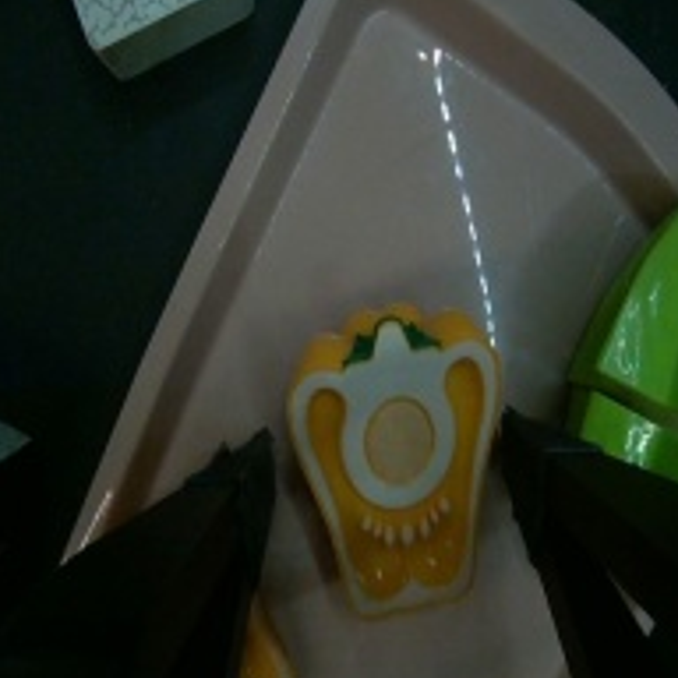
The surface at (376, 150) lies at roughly 15.2 centimetres from the camera.
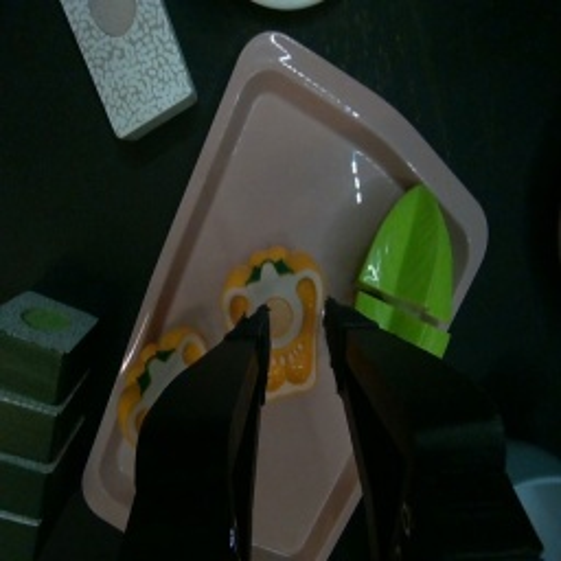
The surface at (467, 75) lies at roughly 18.3 centimetres from the camera.
